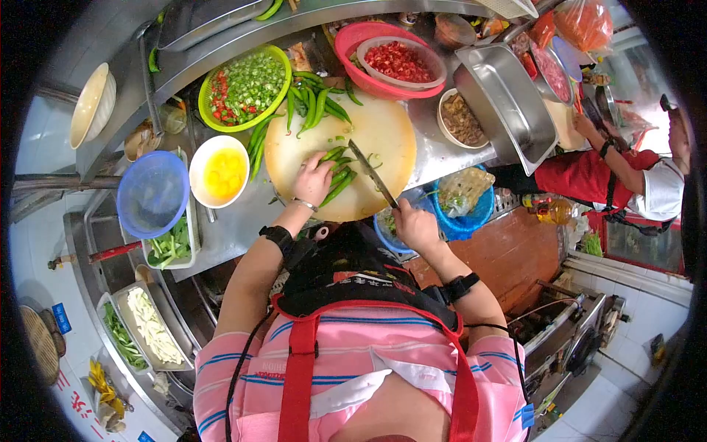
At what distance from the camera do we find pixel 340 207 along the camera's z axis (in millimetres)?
527

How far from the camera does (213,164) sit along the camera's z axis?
18.82 inches

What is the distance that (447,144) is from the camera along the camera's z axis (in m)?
0.558

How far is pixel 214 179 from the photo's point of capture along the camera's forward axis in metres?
0.485

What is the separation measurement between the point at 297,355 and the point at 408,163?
0.469 m

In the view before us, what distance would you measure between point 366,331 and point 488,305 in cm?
25.9

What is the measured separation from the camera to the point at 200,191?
0.461 meters

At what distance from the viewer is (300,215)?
1.400 feet

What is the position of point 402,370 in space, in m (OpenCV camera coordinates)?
(0.044, 0.136, 0.175)

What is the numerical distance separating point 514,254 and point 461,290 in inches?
61.71

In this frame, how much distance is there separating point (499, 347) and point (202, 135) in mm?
815

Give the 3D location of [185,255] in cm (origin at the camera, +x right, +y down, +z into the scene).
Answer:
(-44.7, 8.2, 47.0)

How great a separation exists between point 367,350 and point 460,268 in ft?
0.844

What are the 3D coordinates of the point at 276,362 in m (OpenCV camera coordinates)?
(-0.077, 0.135, 0.182)

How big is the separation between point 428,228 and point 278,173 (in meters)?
0.355

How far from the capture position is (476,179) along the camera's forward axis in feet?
3.356

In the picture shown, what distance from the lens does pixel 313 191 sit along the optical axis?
0.442 meters

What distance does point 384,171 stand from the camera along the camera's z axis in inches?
20.48
